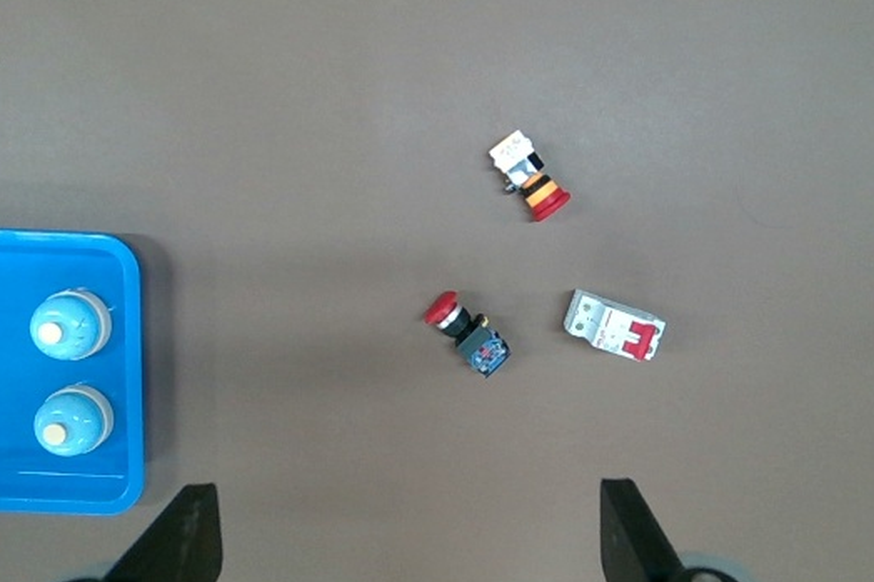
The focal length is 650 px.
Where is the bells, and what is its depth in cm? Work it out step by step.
Location: (70, 326)
Edges: (71, 289), (71, 361)
Size in the image = 361 - 289 = 72 px
True size ≈ 6.4 cm
Distance from the camera = focal length · true size / size in the image = 650 · 6.4 / 72 = 57.8 cm
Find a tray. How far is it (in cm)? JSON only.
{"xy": [15, 487], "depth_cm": 61.1}
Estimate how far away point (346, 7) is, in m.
0.57
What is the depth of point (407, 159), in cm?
58.2
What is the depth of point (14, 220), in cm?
59.3
